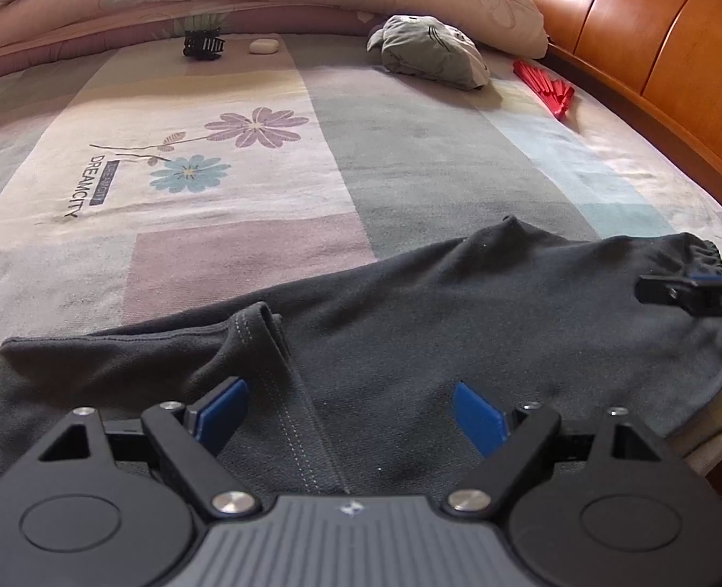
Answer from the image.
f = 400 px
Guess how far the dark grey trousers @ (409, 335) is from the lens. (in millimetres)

That's 224 millimetres.

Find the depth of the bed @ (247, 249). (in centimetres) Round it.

The bed @ (247, 249) sits about 27 centimetres away.

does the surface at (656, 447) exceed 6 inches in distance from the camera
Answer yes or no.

no

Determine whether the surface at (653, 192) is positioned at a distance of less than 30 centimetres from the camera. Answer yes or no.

no

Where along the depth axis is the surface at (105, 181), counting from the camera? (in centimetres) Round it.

Somewhere near 30 centimetres.

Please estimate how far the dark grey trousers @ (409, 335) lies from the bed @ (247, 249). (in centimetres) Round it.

About 13 centimetres, straight-line.

